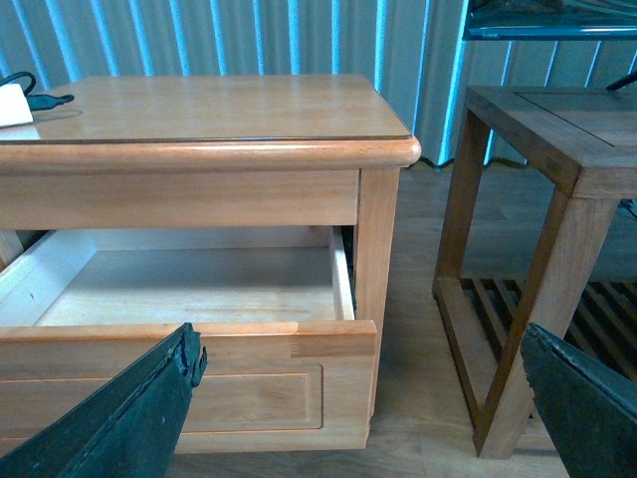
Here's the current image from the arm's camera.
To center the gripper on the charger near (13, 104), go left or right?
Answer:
left
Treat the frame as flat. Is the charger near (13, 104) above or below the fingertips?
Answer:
above
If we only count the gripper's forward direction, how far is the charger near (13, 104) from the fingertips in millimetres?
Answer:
316 mm
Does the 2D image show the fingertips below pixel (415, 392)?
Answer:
no
